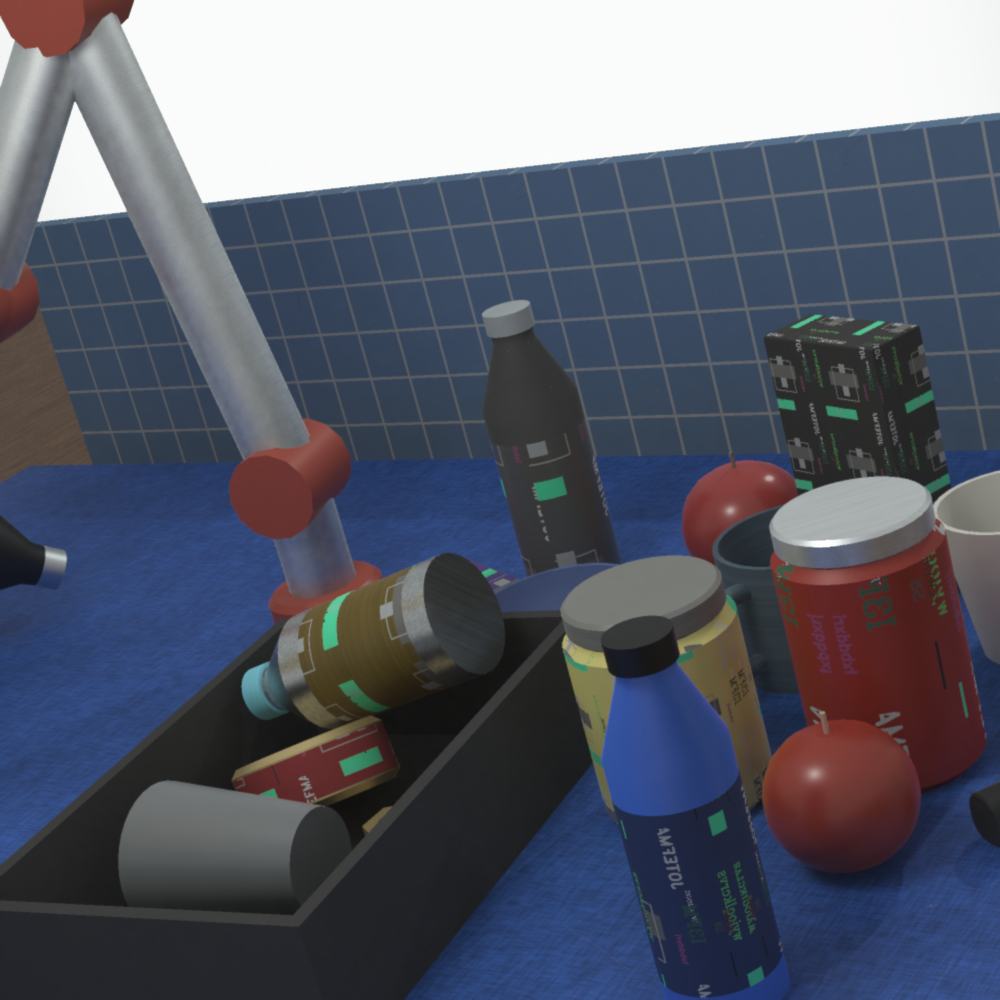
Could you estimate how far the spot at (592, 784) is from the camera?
114.9 cm
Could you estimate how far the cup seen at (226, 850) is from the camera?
105.1 cm
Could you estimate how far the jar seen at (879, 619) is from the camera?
101.7 cm
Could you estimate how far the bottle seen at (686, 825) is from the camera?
88.6 cm
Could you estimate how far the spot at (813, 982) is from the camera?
93.2 cm
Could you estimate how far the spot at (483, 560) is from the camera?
149.0 cm
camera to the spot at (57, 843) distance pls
108.8 cm
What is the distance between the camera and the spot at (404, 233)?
174.7 cm
